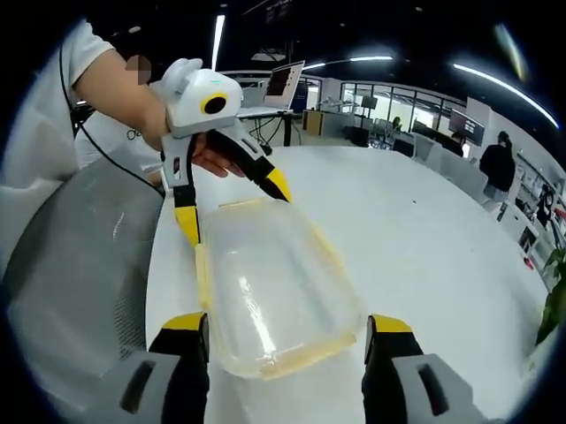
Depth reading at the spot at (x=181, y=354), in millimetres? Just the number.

56

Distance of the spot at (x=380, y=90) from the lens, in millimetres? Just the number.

4254

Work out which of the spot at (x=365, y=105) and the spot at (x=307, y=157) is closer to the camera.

spot at (x=307, y=157)

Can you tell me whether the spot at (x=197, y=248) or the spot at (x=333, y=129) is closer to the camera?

spot at (x=197, y=248)

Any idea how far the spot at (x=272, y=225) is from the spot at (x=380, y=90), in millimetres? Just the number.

6708

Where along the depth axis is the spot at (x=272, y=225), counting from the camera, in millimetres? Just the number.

223

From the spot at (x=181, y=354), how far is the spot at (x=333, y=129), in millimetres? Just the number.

5291

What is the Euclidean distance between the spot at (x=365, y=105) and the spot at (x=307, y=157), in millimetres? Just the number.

4486

